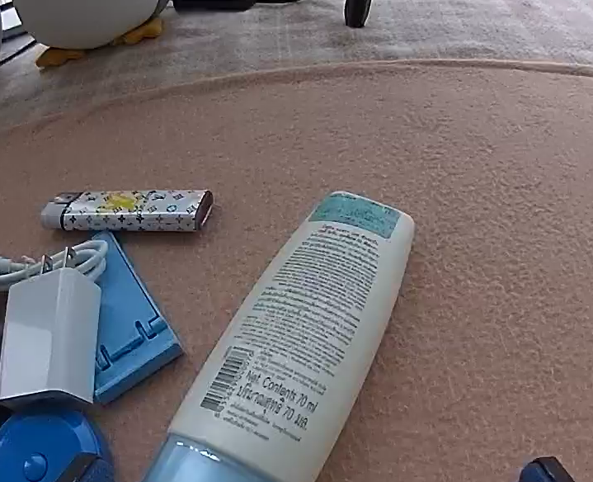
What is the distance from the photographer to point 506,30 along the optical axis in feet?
1.053

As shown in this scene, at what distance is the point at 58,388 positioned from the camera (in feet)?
0.480

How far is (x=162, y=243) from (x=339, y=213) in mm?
78

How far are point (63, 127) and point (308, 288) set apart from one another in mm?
211

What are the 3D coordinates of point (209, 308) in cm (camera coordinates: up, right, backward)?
(-2.5, -3.3, -18.9)

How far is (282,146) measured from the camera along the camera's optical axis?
245 millimetres

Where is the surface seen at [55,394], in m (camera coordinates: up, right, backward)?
(-0.048, -0.080, -0.150)

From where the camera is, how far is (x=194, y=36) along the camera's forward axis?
344mm

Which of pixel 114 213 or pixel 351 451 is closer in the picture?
pixel 351 451

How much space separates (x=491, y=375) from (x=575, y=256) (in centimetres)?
6.9

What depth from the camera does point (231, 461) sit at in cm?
12.2

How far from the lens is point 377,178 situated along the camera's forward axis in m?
0.224

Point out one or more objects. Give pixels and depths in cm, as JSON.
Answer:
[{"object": "blue round case", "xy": [32, 469], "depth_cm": 13.9}, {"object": "white charger", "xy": [49, 337], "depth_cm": 15.7}, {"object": "blue stand", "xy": [131, 320], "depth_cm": 18.4}, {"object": "patterned lighter", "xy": [131, 213], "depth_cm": 21.0}]

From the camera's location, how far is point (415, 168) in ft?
0.745

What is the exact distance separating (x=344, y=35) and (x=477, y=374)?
0.803ft

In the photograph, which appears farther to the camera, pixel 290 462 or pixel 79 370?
pixel 79 370

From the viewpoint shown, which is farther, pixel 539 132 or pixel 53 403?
pixel 539 132

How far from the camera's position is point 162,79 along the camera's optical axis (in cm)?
30.8
